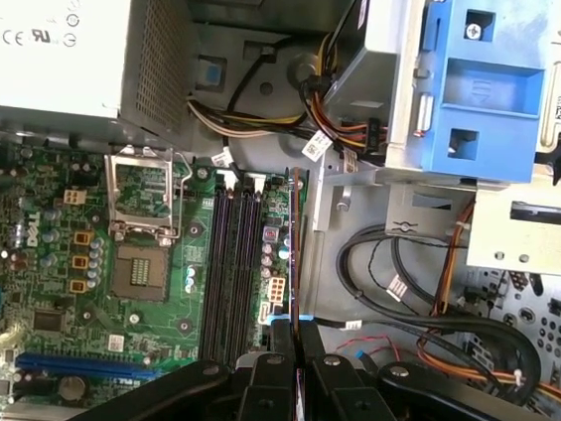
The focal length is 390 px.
Find the distance between pixel (334, 94) and the camera. In centimetres, please. 22.8 centimeters
How far apart, point to point, are pixel (8, 303) and pixel (423, 274) in centimetres? 32.7 centimeters
how about pixel (126, 279), is it farther than 16 centimeters from the camera
Reply YES or NO. YES
How far is pixel (372, 10) from me, looking through this camera in centimetres? 15.2 centimeters
In terms of distance to the camera, which is greater: pixel (423, 274) or pixel (524, 29)? Pixel (423, 274)
Find out if pixel (8, 303) is farther than 20 centimeters from the camera
Reply YES or NO. YES
Checking: how far is pixel (50, 369) from my camera right now in centimetres? 29.1 centimeters
